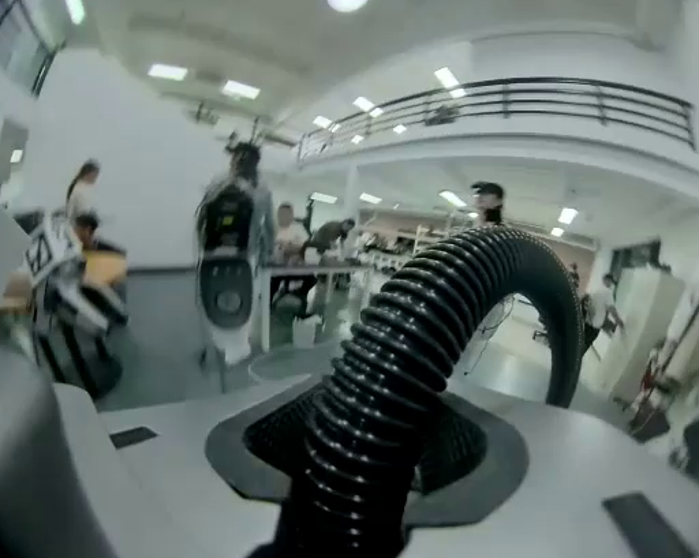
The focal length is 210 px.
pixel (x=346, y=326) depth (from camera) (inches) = 91.3
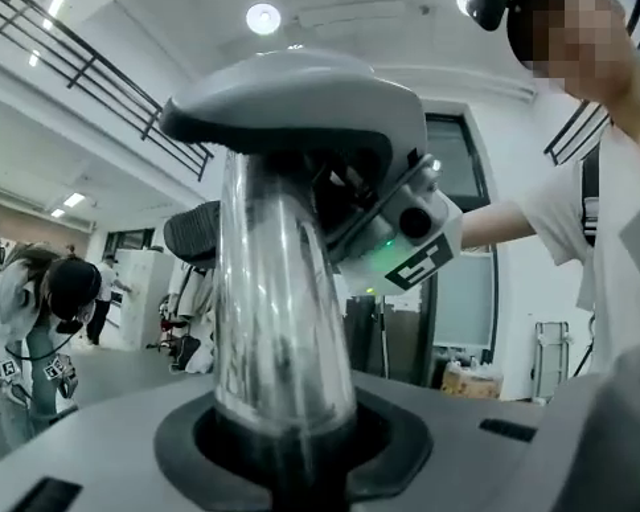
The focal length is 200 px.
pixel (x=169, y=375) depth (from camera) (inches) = 67.6
